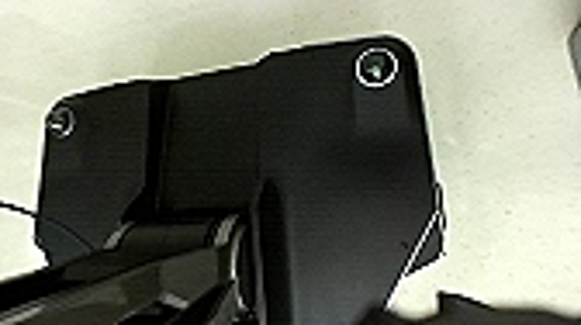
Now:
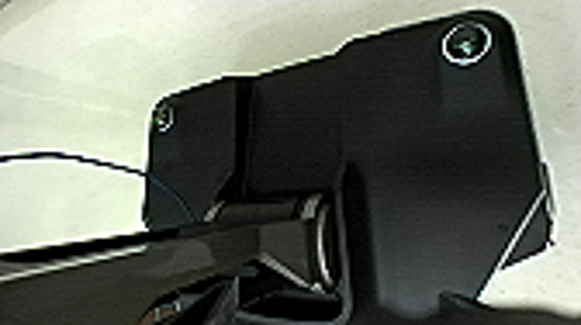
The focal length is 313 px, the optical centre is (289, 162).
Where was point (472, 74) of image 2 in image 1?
[380, 98]
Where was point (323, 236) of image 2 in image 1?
[237, 263]
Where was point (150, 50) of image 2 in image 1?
[52, 36]
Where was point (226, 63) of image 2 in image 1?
[144, 60]
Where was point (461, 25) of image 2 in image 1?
[372, 50]
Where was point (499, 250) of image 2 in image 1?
[400, 265]
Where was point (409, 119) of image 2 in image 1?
[324, 138]
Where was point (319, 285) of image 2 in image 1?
[233, 312]
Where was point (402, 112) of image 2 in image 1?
[318, 131]
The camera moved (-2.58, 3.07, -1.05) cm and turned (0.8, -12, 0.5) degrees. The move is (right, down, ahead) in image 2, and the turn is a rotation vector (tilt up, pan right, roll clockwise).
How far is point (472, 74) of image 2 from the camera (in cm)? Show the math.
In image 1: (380, 98)
Lens distortion: small
With the camera's turn undone = (380, 98) rotated by (-0.8, 12, -0.5) degrees = (456, 96)
Disparity in y = 96 − 74 = 22 px
Pixels from centre = 96 − 162 = -66 px
Depth = (focal length × move down − pixels from centre × move ahead) / disparity = (313 × 3.07 − (-66) × (-1.05)) / 22 = (960.91 − 69.3) / 22 = 891.61 / 22 = 40.5 cm
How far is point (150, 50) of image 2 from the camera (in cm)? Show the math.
In image 1: (52, 36)
Lens distortion: small
With the camera's turn undone = (52, 36) rotated by (-0.8, 12, -0.5) degrees = (142, 57)
Disparity in x = 142 − 150 = -8 px, too small to triangulate
Depth ≈ 107.4 cm
